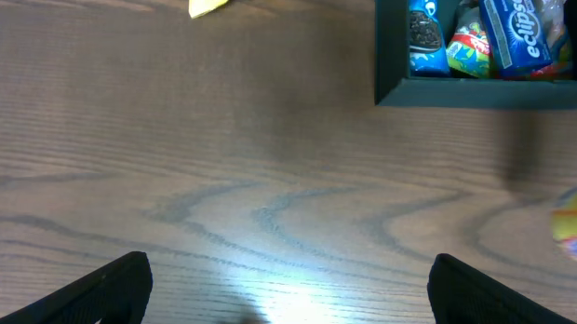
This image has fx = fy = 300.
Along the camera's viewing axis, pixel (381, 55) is 30.0 centimetres out.
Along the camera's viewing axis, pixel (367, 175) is 30.9 centimetres out.
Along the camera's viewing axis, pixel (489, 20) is 26.9 centimetres out.
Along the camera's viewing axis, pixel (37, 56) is 32.4 centimetres out.
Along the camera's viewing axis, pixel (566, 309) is 29.6 centimetres out.
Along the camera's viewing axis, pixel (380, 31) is 30.7 centimetres out.
